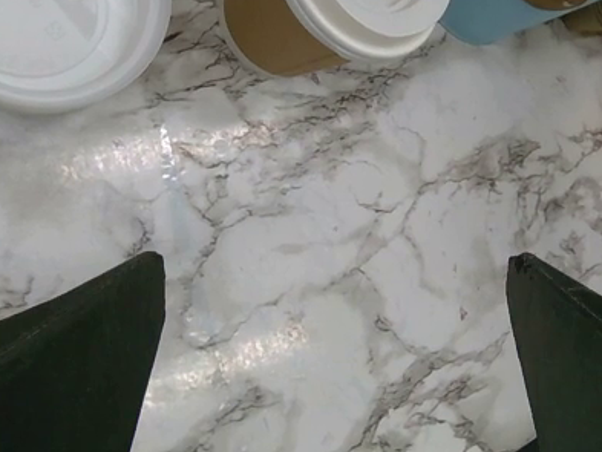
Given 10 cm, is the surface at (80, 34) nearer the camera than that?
No.
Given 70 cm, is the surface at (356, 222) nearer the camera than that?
Yes.
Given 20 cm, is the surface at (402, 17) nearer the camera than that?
No.
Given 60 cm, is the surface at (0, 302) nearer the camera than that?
Yes.
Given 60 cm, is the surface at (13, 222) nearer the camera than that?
Yes.
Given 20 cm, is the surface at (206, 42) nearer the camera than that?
No.
